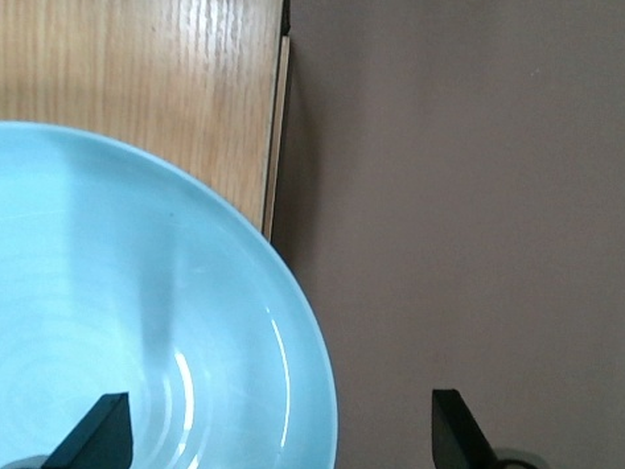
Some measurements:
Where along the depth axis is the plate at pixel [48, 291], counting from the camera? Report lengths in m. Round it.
The depth is 0.16m.

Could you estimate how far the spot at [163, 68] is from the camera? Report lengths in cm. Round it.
About 15cm from the camera.

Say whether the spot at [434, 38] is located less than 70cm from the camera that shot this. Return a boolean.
true

